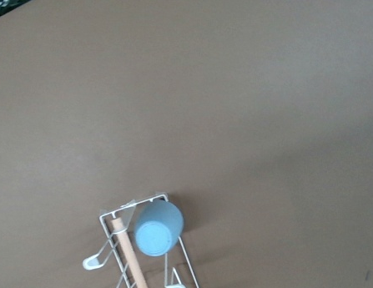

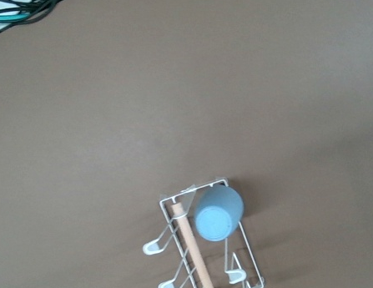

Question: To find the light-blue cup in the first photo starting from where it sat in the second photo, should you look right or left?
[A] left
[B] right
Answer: A

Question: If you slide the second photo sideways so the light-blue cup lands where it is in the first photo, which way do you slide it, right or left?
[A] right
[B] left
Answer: B

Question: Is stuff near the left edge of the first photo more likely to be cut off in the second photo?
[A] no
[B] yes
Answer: A

